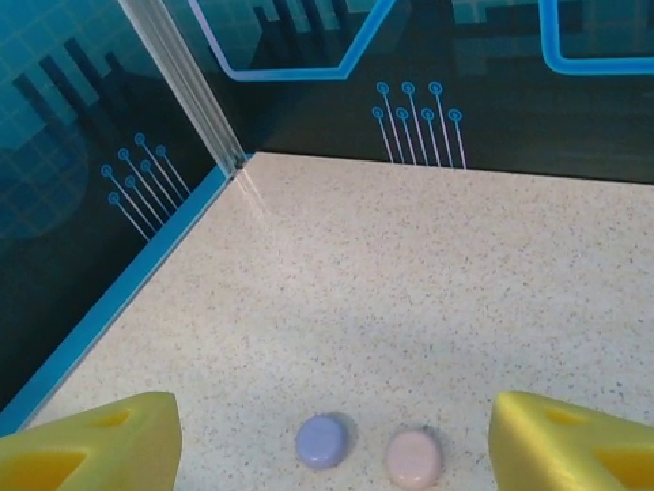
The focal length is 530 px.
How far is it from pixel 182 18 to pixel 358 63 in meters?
0.29

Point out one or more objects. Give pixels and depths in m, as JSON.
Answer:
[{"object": "pink round case", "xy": [414, 459], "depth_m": 0.460}, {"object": "speckled tabletop", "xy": [501, 297], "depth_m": 0.562}, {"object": "lilac round case", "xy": [324, 442], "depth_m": 0.497}]

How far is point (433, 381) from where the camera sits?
52.3cm

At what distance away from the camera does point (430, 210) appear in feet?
2.24

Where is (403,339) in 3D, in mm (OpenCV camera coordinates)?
(80, 98, 567)

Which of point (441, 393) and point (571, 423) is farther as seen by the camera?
point (441, 393)

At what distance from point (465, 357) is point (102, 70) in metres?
0.62

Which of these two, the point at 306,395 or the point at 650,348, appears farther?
the point at 306,395

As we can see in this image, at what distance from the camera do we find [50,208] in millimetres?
716

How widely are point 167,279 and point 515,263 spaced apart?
1.545ft

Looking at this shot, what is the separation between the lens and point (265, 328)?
640mm

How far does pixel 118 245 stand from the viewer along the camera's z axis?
2.671ft

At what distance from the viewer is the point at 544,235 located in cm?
59.6

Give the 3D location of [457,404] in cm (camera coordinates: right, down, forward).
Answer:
(12.1, 14.7, 50.0)

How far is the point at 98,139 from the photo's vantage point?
0.76m

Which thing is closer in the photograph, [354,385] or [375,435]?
[375,435]

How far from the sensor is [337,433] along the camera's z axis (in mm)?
500

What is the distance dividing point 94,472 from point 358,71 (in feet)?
2.20
